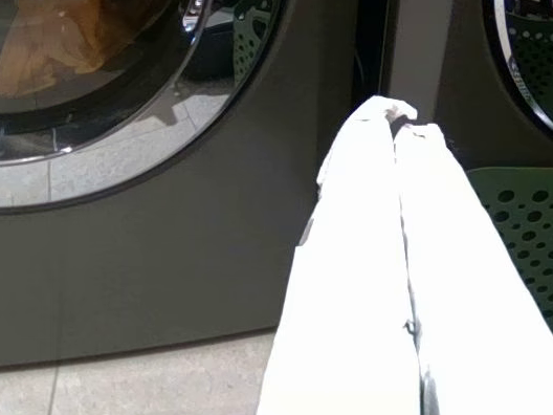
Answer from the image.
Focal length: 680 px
> How far does the surface at x=217, y=301 lie from the point of view of this shot, in centimeters? Leave out the unit.
88.4
> What distance separates the surface at x=194, y=240 from the camera, in centimeters? Leave out the unit.
79.6
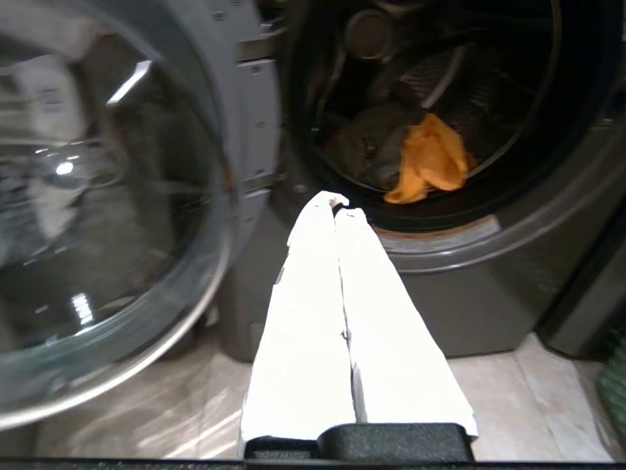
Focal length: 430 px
> How far does the orange cloth seen at x=430, y=159 lie from the point of view of this shot, in centimeters? Leave out the unit.
75.9
> What distance separates the surface at x=252, y=47 from the camera, in centimeters? Leave out the unit.
42.9
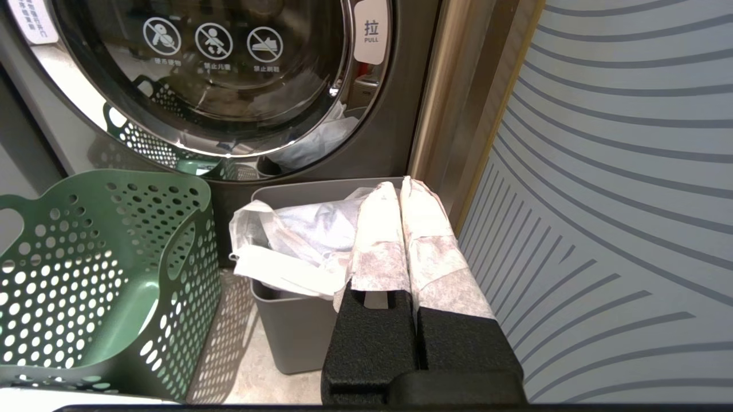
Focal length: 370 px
> How far does the surface at x=554, y=125 lie from the point of view of this shot, in centimeters? Leave out the unit.
22.3
> What distance separates the wall panel seen at x=602, y=201 from the camera, in centimeters? Leave out the unit.
19.0
